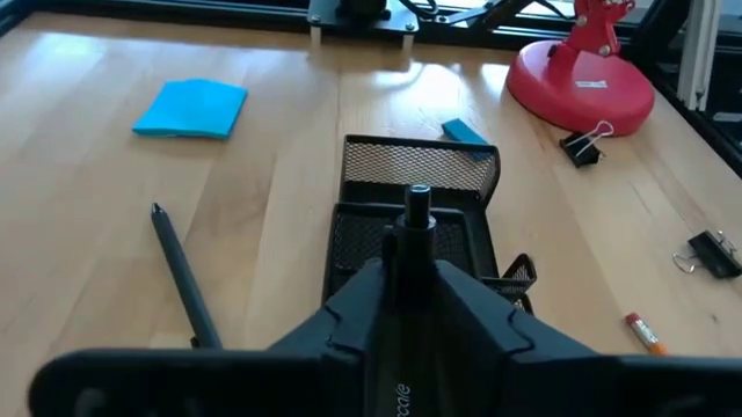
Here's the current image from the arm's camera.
Q: in the gripper's own frame, how should the end effector translate to align with the orange pencil at (645, 335)? [cm] right by 15.4 cm, down by 9.2 cm
Horizontally speaking, is the small binder clip at (714, 249) right of the tool tip? yes
I'm trying to aim at the black pen at (206, 337) — tell me the sideways and up/down shift. [cm] left by 9.9 cm, down by 7.5 cm
What distance along the pointing axis separates the jaws from the orange pencil at (645, 335)? [cm] 9.0 cm
